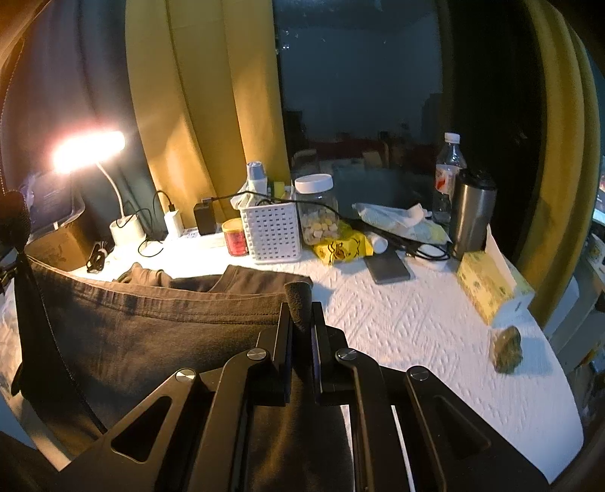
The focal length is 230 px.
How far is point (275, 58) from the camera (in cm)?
28.4
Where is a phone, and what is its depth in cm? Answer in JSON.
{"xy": [387, 268], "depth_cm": 37.3}
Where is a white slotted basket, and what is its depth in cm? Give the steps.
Location: (272, 233)
Endpoints: (245, 237), (298, 230)
Apparent size = sqrt((298 - 245)^2 + (237 - 230)^2) = 53 px
Real size ≈ 9.3 cm
Depth = focal length * real size / apparent size = 230 * 9.3 / 53 = 40.4 cm
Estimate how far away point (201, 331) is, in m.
0.16
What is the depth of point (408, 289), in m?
0.33
